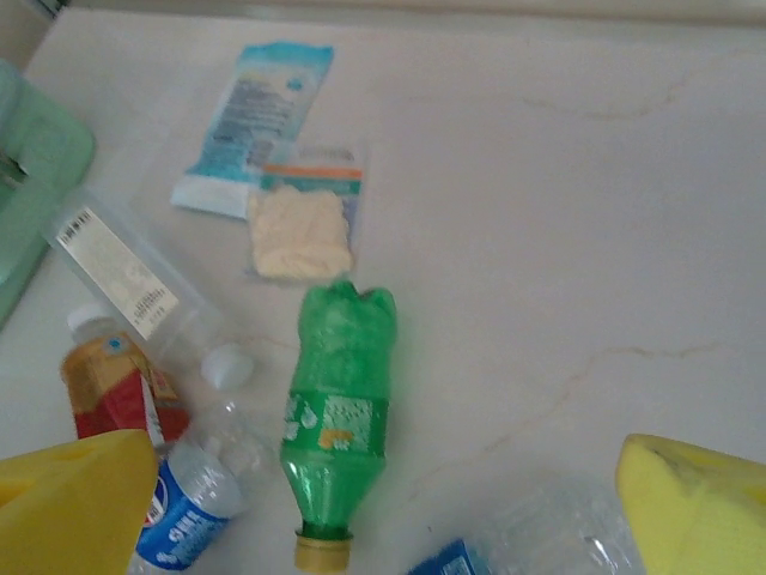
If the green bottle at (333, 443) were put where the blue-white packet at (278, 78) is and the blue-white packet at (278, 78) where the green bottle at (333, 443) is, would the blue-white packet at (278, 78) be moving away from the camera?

no

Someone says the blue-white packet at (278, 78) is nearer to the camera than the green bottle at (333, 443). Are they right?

no

